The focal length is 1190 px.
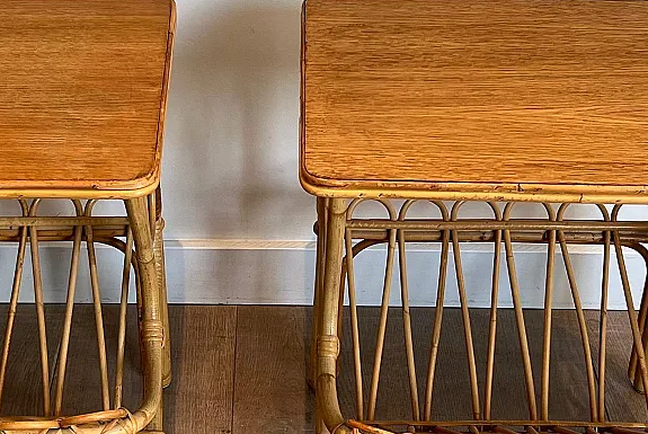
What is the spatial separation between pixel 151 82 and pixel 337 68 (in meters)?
0.24

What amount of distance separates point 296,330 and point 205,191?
11.8 inches

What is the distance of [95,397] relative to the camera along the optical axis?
1.93 m

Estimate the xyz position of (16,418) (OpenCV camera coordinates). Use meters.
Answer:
(-0.38, 0.25, 1.46)

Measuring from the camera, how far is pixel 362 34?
158 cm

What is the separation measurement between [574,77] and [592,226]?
1.23ft

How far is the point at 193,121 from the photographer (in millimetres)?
1952

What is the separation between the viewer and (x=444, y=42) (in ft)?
5.17

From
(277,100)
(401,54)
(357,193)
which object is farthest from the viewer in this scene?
(277,100)

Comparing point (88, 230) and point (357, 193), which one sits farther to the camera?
point (88, 230)

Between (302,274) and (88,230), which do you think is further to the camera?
(302,274)

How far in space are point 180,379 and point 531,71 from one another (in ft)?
2.70

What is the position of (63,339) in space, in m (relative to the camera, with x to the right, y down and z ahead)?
(-0.36, 0.17, 1.61)

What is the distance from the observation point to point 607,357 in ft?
6.79

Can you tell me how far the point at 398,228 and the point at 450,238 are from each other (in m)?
0.11

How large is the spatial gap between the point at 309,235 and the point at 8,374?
0.57 meters

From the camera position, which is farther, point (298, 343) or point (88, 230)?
point (298, 343)

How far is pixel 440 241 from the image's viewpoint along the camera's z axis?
2003mm

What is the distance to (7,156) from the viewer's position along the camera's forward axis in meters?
1.31

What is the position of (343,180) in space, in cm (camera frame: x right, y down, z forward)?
(2, -4, 130)

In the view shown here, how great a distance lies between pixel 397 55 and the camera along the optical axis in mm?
1543

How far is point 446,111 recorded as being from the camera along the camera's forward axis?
1.43 m

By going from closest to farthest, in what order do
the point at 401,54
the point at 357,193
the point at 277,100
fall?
the point at 357,193 → the point at 401,54 → the point at 277,100
